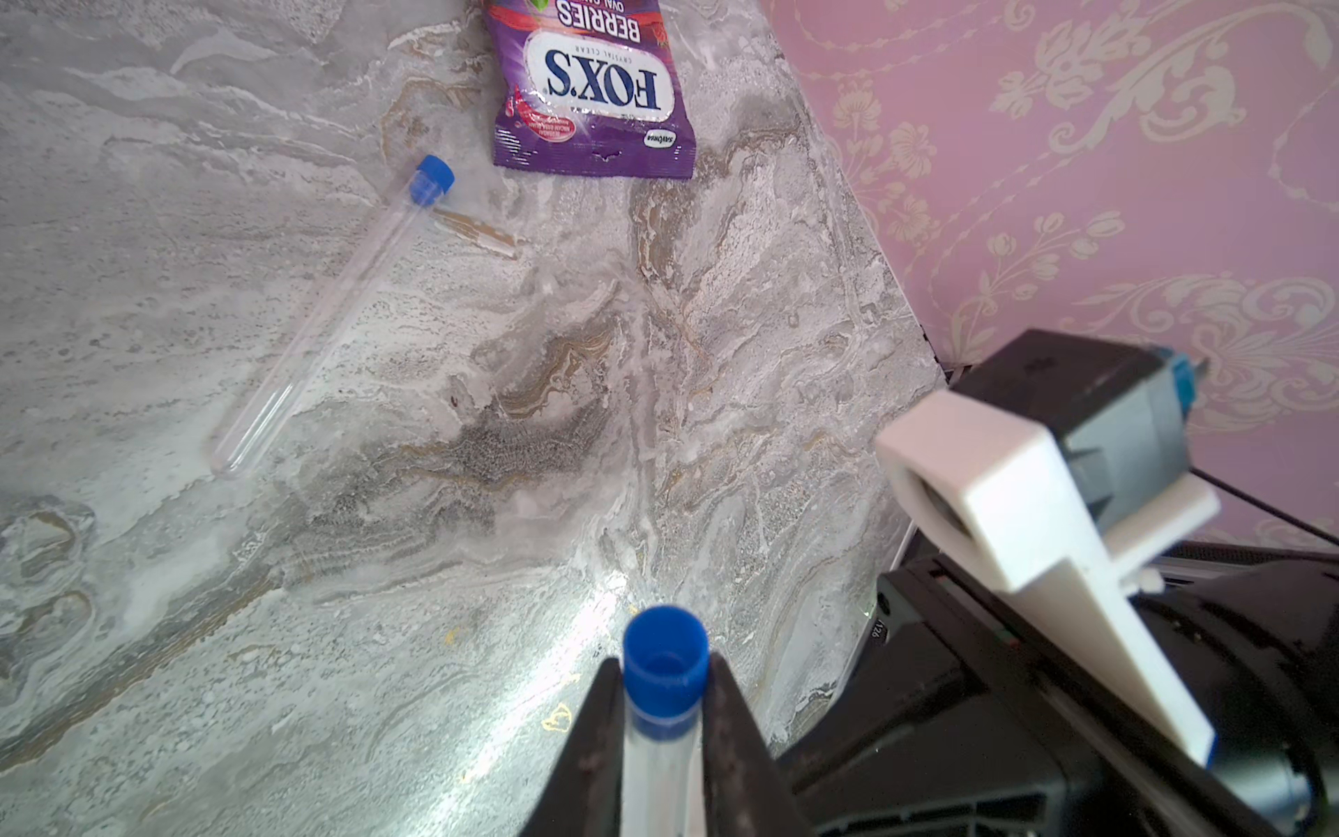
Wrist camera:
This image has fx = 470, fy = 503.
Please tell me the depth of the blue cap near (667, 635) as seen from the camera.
Approx. 0.086 m

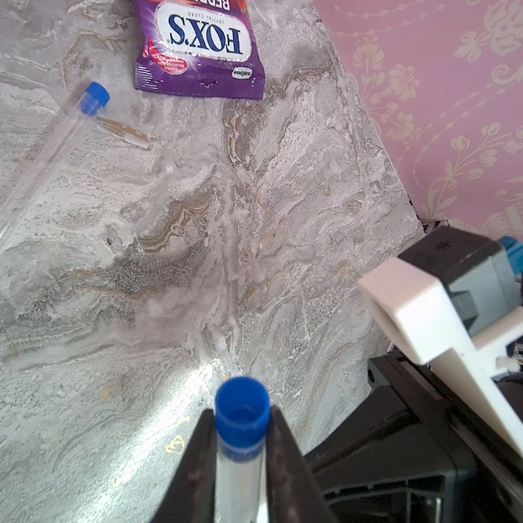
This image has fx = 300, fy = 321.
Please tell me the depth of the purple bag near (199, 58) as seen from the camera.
Approx. 0.262 m

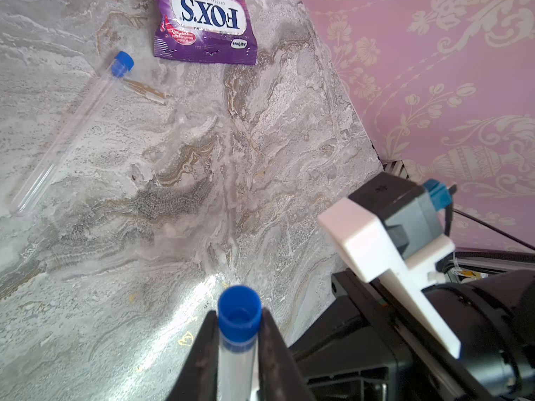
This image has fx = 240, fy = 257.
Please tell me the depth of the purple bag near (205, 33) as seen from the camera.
Approx. 0.263 m

